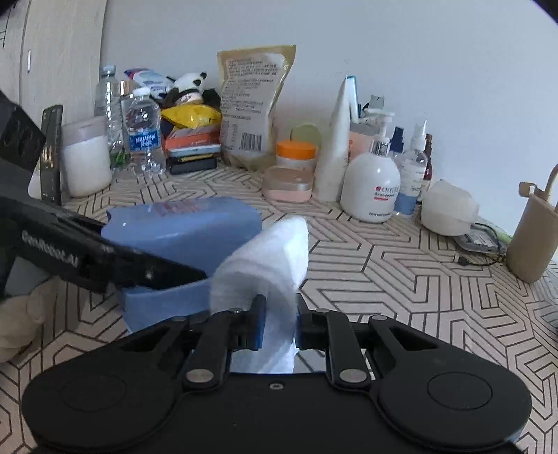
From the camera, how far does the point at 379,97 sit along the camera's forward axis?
0.33 meters

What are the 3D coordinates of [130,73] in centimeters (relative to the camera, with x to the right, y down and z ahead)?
(-38.6, -44.7, 50.4)

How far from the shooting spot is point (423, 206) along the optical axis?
32.2 centimetres

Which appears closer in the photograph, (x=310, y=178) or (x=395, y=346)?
(x=395, y=346)

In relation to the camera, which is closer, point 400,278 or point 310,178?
point 400,278

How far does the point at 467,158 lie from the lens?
353 mm

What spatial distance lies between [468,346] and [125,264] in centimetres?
25.5

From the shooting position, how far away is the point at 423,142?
0.987 ft

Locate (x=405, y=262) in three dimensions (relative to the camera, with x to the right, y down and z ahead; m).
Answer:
(0.143, 0.022, 0.261)

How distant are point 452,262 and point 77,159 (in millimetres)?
548

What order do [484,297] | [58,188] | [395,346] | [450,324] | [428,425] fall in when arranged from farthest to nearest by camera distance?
1. [58,188]
2. [484,297]
3. [450,324]
4. [395,346]
5. [428,425]

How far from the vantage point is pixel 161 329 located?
0.262ft

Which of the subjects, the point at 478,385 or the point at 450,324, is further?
the point at 450,324

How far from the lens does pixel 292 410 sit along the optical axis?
0.05m

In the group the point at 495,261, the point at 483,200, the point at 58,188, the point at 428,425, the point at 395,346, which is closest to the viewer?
the point at 428,425

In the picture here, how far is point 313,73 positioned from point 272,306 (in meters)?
0.49

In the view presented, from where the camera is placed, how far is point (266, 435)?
0.04m

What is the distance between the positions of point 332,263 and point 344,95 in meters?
0.21

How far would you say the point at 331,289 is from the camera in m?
0.22

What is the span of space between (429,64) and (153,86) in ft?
1.97

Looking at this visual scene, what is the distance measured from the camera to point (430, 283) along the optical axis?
233 millimetres

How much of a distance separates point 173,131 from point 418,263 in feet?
1.49

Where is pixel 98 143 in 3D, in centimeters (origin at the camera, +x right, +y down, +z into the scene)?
(-28.1, -15.7, 32.1)
